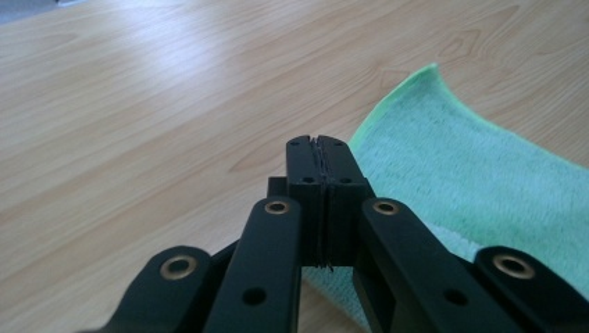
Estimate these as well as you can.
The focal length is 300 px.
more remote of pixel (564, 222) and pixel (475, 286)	pixel (564, 222)
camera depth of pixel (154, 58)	0.219 m
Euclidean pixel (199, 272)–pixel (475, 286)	0.052 m
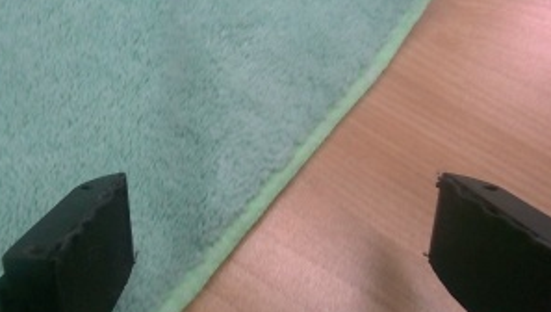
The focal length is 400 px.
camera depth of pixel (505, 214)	0.075 m
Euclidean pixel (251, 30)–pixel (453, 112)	0.081 m
